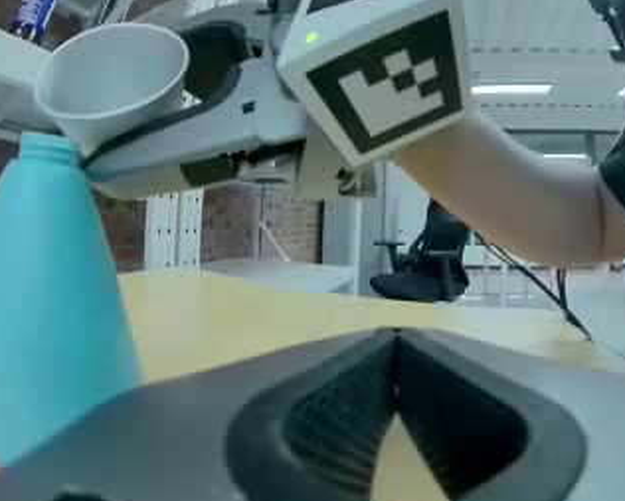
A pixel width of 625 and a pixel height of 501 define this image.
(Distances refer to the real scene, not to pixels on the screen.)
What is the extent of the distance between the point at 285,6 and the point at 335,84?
0.203ft

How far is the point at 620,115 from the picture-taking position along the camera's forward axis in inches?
105.84

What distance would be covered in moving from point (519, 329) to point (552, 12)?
3156mm

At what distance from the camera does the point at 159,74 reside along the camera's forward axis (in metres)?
0.16

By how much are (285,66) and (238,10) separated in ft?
0.41

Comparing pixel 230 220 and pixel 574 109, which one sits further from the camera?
pixel 574 109

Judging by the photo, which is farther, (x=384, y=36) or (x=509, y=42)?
(x=509, y=42)

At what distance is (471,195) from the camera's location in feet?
0.66

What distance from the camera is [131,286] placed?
41.9 centimetres

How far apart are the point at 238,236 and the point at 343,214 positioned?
90.5cm

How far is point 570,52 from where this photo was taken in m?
2.00

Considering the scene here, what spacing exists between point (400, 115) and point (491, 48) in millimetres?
3639

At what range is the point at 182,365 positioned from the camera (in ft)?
0.75

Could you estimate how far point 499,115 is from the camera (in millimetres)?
3607

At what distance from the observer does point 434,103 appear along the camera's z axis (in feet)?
0.34

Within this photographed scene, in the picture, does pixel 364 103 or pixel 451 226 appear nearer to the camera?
pixel 364 103

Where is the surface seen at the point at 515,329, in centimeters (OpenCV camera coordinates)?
(21.6, 9.9, 28.4)

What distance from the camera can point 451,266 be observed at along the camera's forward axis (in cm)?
172.7

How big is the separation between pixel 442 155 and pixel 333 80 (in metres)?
0.13

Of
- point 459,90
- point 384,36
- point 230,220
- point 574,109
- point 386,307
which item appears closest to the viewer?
point 384,36

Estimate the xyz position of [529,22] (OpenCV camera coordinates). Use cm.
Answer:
(198.0, -214.4, 179.1)

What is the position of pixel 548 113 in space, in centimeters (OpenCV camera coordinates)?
(354.4, -199.0, 326.0)

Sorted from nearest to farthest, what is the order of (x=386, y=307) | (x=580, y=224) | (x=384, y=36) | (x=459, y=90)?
(x=384, y=36) → (x=459, y=90) → (x=580, y=224) → (x=386, y=307)
